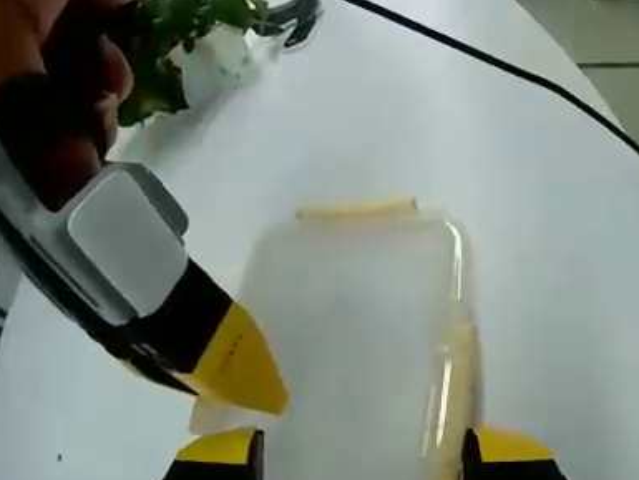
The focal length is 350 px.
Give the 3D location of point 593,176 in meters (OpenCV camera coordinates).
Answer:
(0.194, -0.051, 0.195)

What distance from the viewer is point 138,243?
0.069 m

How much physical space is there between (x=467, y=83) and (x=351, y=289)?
0.805 feet

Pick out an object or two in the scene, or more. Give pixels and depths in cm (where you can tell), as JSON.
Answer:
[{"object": "white table", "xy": [555, 244], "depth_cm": 18.4}, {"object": "potted plant", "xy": [190, 22], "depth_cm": 44.9}, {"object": "clear plastic container", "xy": [356, 377]}, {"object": "black cable", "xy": [520, 72]}]

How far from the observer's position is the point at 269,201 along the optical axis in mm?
329

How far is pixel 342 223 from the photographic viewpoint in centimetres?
27.2

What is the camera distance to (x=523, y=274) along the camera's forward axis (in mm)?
184

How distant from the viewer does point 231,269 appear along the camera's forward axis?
0.985 ft

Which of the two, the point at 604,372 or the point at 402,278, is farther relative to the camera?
the point at 402,278

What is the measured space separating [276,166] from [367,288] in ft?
0.608

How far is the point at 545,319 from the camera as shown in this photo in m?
0.163

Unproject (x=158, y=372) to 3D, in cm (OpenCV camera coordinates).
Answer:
(-7.3, 5.6, 13.6)

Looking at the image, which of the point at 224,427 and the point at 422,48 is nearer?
the point at 224,427

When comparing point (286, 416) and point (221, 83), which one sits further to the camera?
point (221, 83)

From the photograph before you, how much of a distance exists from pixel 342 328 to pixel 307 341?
0.084 ft

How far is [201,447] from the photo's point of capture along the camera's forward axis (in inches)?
3.25

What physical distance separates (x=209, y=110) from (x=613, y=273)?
60.3cm

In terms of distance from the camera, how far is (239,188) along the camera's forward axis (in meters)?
0.367
